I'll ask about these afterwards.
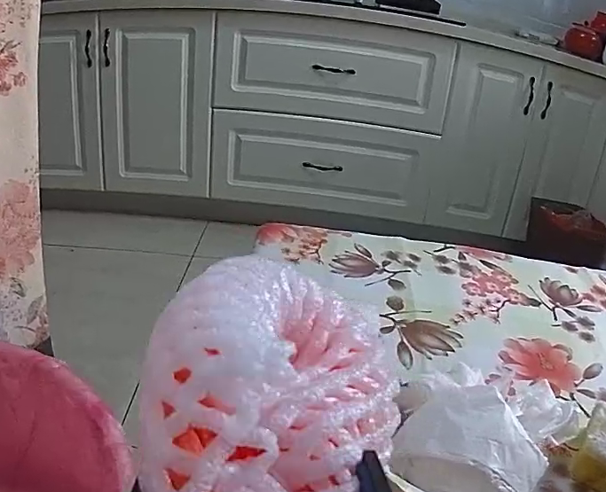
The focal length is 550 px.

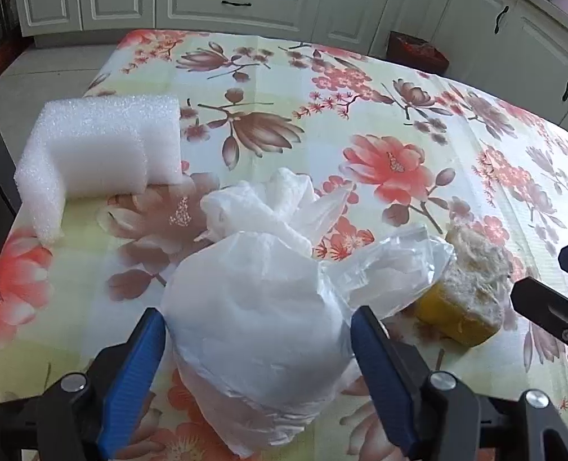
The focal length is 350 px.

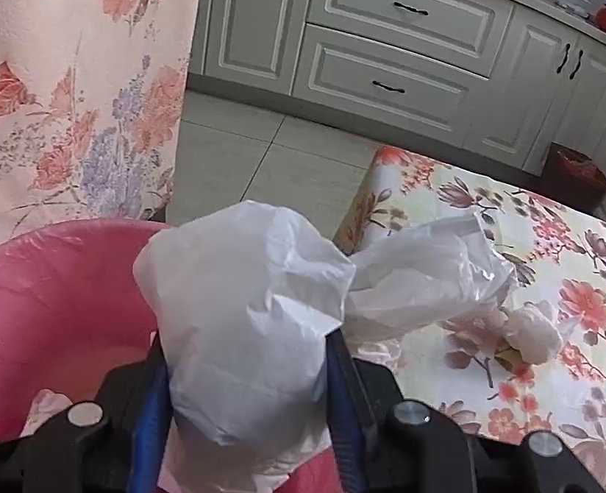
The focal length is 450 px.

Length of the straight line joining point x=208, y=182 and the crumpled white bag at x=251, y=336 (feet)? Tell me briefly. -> 4.5 feet
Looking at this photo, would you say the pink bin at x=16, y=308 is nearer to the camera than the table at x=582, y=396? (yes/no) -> Yes.
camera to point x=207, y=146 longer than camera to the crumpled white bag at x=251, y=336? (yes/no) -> Yes.
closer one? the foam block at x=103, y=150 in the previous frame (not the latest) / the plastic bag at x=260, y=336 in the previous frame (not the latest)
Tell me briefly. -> That would be the plastic bag.
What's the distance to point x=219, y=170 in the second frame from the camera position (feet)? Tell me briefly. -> About 0.7 feet from the camera.
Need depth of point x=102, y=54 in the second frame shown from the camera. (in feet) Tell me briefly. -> 4.3 feet or so.
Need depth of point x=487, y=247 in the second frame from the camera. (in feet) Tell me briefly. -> 0.6 feet.
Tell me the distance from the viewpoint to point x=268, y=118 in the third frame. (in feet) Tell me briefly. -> Roughly 5.9 feet from the viewpoint.
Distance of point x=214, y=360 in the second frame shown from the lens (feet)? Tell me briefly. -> Estimated at 0.3 feet.
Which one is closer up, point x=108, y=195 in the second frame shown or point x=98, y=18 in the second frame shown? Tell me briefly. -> The closer one is point x=108, y=195 in the second frame shown.
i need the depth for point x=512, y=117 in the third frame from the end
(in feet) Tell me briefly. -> It's roughly 5.5 feet from the lens.
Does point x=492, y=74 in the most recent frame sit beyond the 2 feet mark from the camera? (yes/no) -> Yes.
